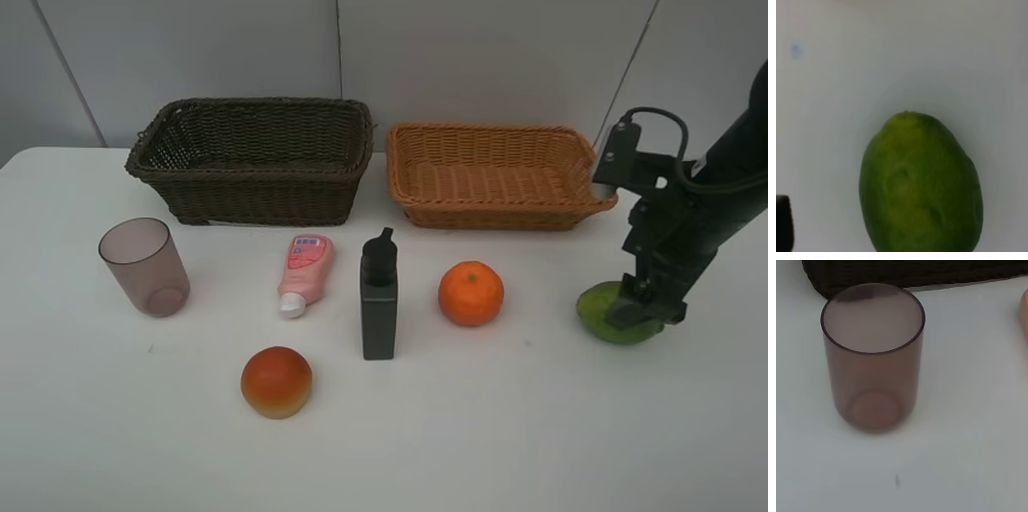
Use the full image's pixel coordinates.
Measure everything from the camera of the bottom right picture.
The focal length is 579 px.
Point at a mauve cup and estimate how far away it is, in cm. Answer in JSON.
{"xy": [873, 357], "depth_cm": 35.8}
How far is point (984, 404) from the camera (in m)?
0.45
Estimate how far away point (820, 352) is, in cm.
48.9
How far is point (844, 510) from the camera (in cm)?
39.7
